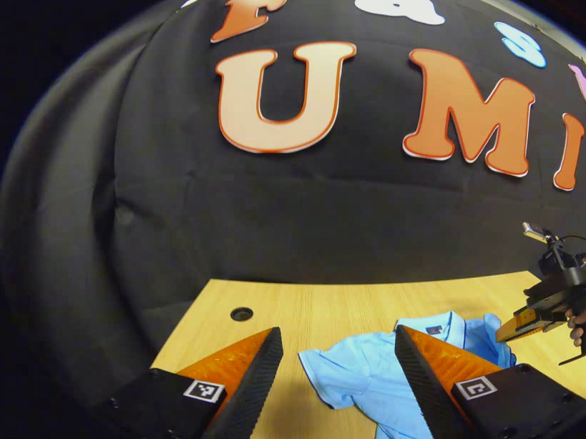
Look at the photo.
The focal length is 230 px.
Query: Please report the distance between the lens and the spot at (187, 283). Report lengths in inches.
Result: 24.3 in
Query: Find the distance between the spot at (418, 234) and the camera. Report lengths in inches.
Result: 19.7 in
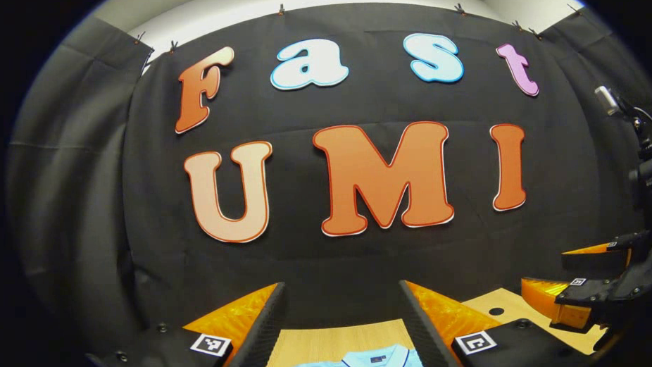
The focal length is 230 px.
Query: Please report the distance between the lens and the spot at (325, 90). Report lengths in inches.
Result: 23.4 in
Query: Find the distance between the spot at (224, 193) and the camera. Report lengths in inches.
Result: 23.8 in
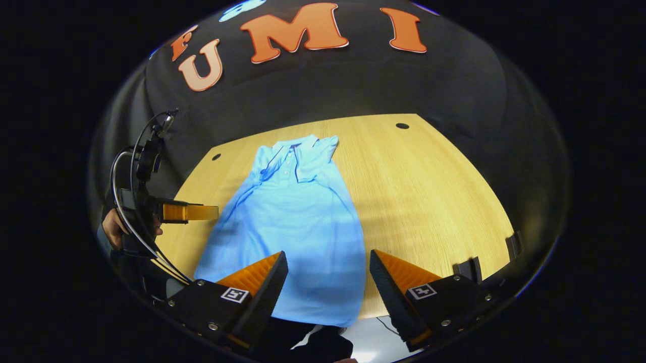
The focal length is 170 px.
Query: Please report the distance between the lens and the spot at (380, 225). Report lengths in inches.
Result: 10.5 in
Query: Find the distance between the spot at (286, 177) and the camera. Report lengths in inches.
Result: 16.2 in
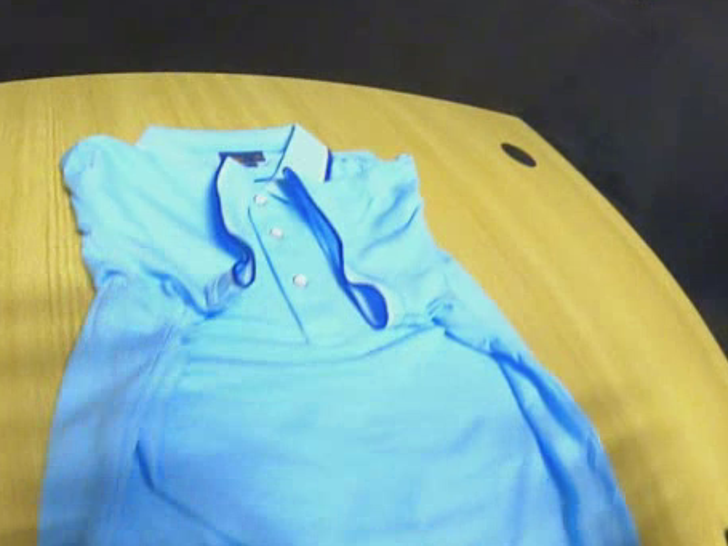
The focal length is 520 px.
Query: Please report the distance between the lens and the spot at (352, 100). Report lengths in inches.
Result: 24.8 in
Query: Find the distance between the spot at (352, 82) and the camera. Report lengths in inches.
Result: 26.2 in
